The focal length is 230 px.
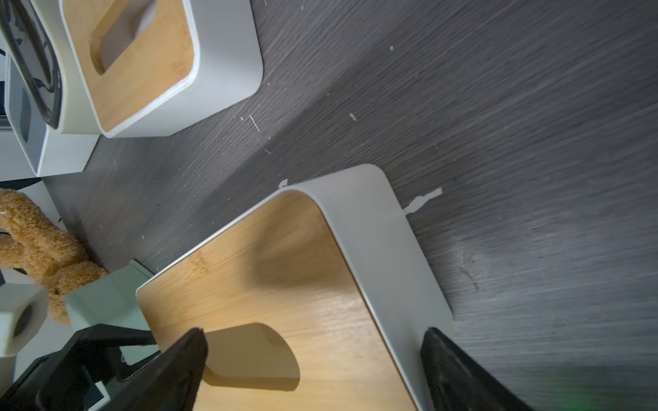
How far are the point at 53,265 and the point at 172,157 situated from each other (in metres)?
0.504

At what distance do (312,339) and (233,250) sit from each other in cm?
5.3

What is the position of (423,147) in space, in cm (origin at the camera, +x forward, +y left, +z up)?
(14.2, -6.6, 3.5)

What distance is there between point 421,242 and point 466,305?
4.7cm

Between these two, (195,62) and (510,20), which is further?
(195,62)

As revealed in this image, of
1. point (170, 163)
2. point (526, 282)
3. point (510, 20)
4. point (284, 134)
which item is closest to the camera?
point (510, 20)

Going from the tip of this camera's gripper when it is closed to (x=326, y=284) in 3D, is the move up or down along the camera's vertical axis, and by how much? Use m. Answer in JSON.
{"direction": "up", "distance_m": 0.023}

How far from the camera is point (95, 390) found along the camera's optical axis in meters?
0.206

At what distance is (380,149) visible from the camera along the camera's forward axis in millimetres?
156

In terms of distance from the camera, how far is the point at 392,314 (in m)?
0.090

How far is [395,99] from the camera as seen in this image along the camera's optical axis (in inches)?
5.66

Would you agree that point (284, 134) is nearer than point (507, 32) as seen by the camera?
No

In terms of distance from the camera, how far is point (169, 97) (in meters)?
0.170

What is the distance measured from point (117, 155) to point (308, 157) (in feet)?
1.165

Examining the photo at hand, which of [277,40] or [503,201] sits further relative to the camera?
[277,40]

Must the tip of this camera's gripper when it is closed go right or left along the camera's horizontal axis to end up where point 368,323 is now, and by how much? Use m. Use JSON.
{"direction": "right", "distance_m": 0.018}

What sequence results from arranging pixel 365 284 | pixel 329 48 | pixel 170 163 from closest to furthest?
pixel 365 284
pixel 329 48
pixel 170 163

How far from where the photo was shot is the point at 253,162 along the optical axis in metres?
0.219

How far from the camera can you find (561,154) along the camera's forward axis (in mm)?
111

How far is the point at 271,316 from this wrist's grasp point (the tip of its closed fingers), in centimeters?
2.6

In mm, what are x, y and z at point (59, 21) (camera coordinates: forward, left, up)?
(227, 254, 172)

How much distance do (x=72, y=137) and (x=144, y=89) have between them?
0.278m

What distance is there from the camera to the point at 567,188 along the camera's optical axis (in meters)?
0.113

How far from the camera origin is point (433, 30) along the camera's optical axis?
12.5cm

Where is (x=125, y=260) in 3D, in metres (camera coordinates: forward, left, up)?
(0.465, 0.385, -0.100)

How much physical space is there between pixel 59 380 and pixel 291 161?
238 millimetres

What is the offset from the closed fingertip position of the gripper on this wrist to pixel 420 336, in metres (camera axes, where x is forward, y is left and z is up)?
(0.004, -0.044, -0.002)
